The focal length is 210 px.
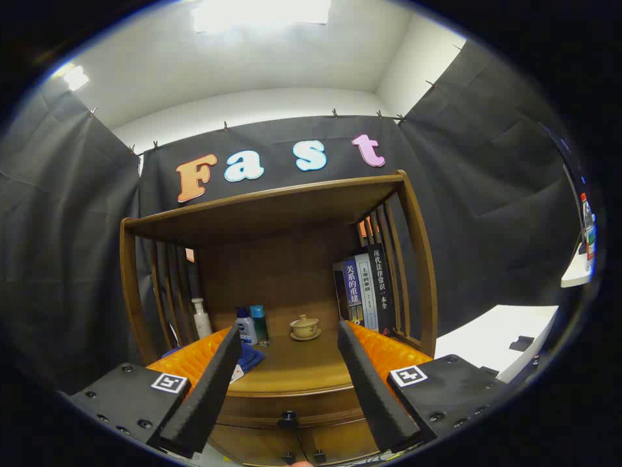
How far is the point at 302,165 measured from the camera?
1.265 m

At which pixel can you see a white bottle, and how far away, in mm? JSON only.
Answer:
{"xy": [201, 318], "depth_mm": 502}

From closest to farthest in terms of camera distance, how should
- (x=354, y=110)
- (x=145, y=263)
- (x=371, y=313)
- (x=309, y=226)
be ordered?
1. (x=371, y=313)
2. (x=309, y=226)
3. (x=145, y=263)
4. (x=354, y=110)

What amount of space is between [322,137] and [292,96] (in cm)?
90.0

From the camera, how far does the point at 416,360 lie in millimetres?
75

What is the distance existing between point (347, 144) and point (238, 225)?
1199 mm

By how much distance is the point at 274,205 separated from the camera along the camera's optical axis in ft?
1.328

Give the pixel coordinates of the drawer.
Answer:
[254,415]

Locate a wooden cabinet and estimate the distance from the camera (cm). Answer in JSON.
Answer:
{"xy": [281, 272], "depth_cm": 67.0}

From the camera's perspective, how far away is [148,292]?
0.887 meters

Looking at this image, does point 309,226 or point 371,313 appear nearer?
point 371,313

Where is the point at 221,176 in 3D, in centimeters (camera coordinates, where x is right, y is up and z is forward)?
(-54.7, 41.7, 119.3)

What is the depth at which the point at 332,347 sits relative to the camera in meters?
0.476

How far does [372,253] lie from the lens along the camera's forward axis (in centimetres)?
50.4

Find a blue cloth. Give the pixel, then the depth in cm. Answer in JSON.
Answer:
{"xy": [249, 357], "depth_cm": 35.4}

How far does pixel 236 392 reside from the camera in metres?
0.262

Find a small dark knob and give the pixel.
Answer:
[288, 418]

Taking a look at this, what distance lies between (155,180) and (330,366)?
60.42 inches

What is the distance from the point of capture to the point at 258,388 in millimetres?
287

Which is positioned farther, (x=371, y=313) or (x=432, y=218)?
(x=432, y=218)

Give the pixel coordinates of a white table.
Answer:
(492, 340)

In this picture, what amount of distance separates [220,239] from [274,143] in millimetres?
1005

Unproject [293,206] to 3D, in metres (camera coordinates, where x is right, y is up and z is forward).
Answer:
(-0.034, 0.063, 0.430)
